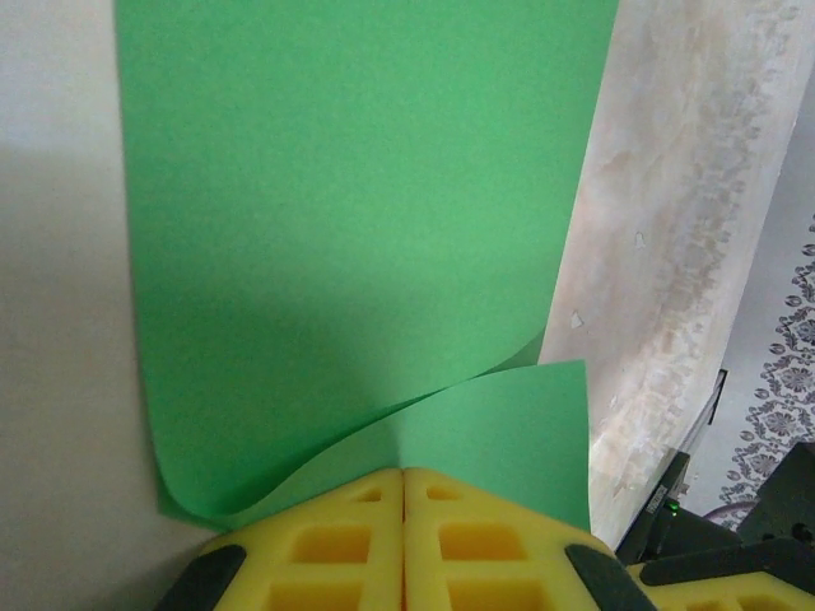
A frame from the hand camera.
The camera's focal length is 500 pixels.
The side-to-side move that centers the gripper on the paper @ column 354, row 168 is 7 mm left.
The gripper's vertical error to the paper @ column 354, row 168, expressed in its own frame, is 59 mm up.
